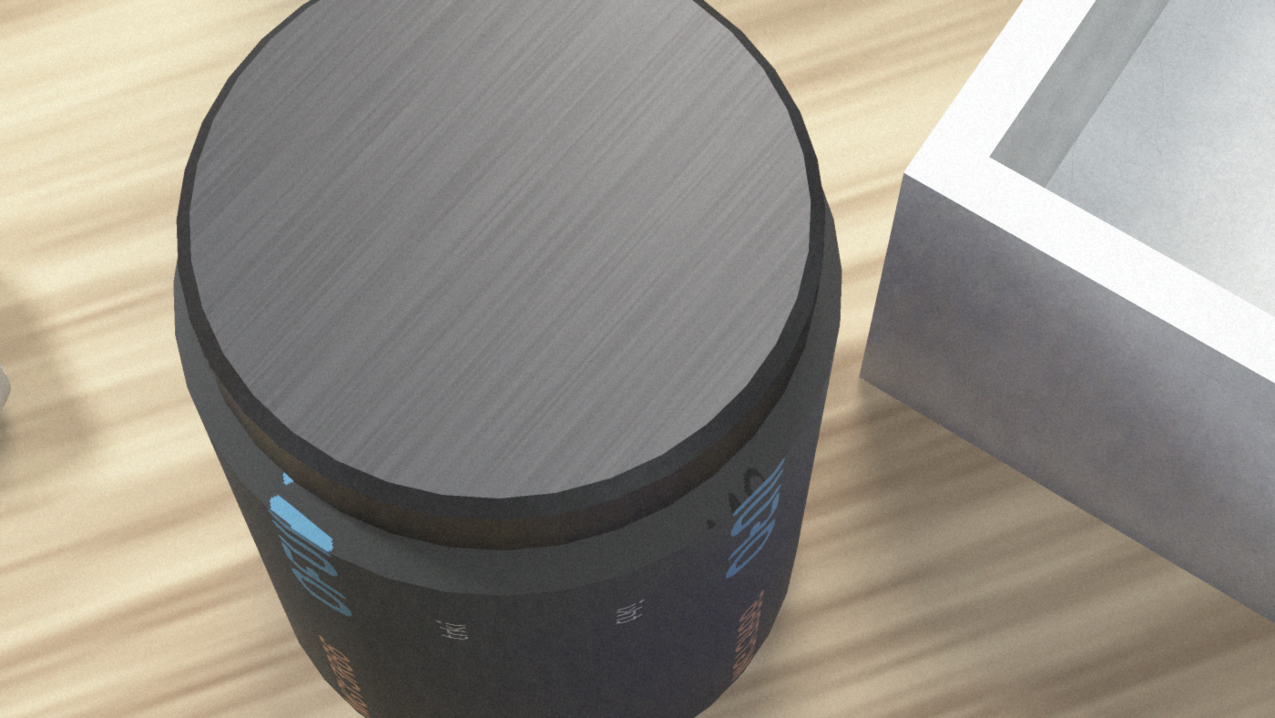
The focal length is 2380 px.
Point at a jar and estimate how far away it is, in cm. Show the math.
Location: (513, 346)
Edges: (180, 359), (832, 359)
Size in the image = 832 − 180 = 652 px
Real size ≈ 8.5 cm
Distance from the camera = focal length × real size ÷ size in the image = 2380 × 8.5 ÷ 652 = 31.0 cm
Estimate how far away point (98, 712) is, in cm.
39.1
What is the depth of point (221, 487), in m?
0.41
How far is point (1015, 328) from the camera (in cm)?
36.5
